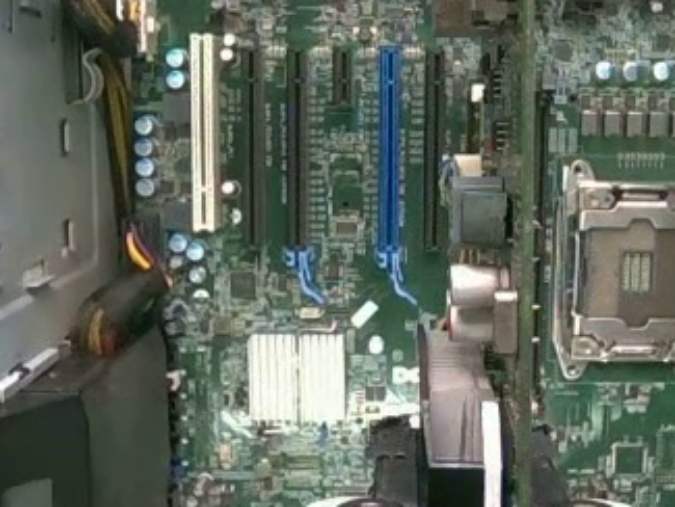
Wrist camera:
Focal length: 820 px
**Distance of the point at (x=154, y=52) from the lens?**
Approx. 36.5 centimeters

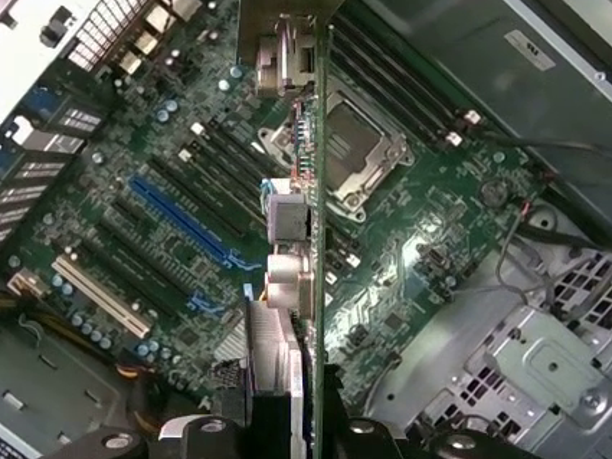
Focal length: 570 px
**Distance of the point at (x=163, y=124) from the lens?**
Approx. 40.7 centimeters

